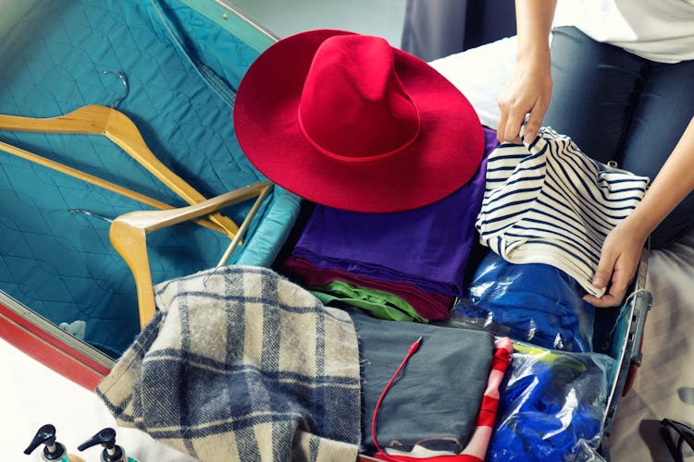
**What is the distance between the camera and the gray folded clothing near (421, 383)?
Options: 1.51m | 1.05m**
1.51m

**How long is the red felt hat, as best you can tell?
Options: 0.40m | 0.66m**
0.40m

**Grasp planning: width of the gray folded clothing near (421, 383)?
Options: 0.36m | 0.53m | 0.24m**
0.24m

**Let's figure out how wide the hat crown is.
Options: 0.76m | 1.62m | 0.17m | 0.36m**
0.17m

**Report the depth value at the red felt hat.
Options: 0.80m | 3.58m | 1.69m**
1.69m

